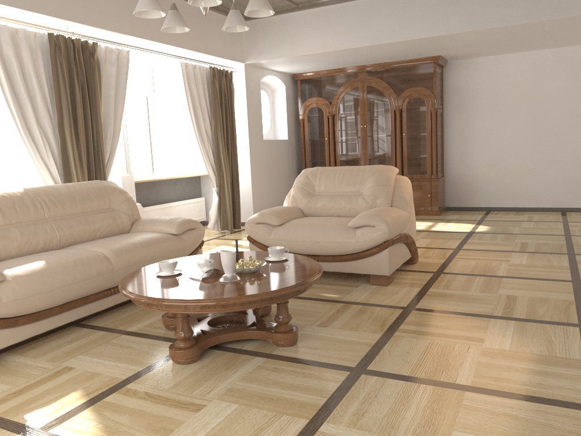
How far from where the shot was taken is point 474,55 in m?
7.33

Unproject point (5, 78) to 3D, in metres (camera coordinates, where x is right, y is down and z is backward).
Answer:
(-2.33, -1.14, -4.11)

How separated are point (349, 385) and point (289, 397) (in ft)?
0.93

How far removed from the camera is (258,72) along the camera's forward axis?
24.1 feet

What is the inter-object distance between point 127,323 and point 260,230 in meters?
1.41

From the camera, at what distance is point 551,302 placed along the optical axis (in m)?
3.30

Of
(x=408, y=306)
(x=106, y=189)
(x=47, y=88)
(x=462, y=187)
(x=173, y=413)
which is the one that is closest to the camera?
(x=173, y=413)

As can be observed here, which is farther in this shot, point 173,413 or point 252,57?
point 252,57

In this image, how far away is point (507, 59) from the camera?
24.0ft

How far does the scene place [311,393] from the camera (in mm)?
2232

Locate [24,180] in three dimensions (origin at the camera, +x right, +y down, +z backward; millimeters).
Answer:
(-2752, -384, -5199)

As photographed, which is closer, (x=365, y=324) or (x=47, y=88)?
(x=365, y=324)

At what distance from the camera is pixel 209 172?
6.67 meters

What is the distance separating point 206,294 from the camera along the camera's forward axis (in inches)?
96.7

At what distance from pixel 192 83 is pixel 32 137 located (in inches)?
92.6

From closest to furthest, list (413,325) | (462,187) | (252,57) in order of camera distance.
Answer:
(413,325), (252,57), (462,187)

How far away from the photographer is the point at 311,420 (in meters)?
2.01

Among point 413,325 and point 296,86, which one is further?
point 296,86

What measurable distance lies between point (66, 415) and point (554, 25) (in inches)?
236

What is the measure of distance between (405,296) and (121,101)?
3.54 metres

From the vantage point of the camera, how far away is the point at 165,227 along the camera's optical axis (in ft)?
13.3

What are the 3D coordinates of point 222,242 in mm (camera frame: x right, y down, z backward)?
(-825, 300, -6121)

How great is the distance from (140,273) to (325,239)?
157 cm
